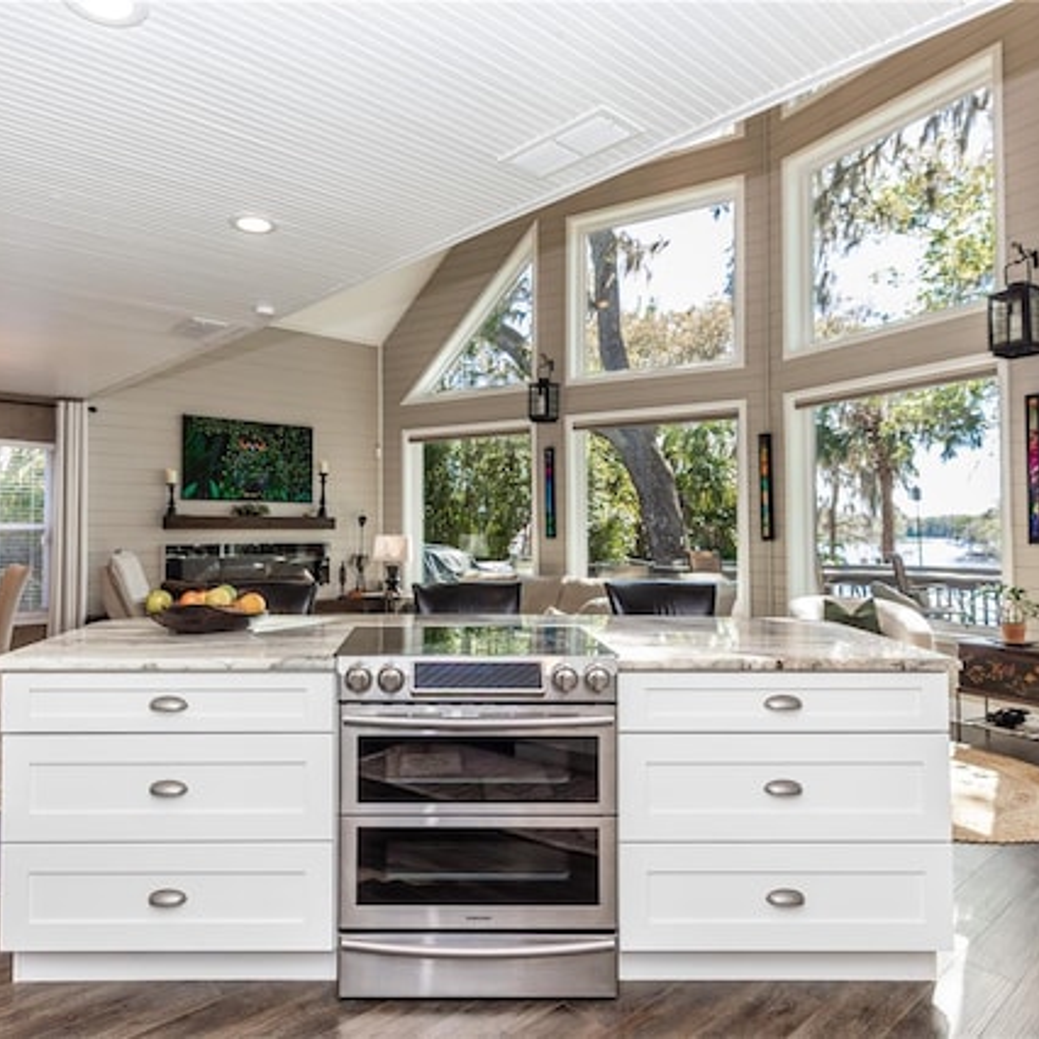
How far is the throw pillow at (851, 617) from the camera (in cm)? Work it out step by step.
Opposite edges: (823, 616), (877, 616)
Actual size ≈ 35.3 cm
Size in pixels = 877 − 823 = 54 px
Focal length ≈ 800 px
Distance = focal length × actual size / size in pixels = 800 × 35.3 / 54 = 523.0 cm
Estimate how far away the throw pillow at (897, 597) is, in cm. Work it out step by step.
Opposite edges: (870, 590), (922, 606)
Actual size ≈ 38.5 cm
Size in pixels = √((922 − 870)² + (606 − 590)²) = 54 px
Distance = focal length × actual size / size in pixels = 800 × 38.5 / 54 = 570.4 cm
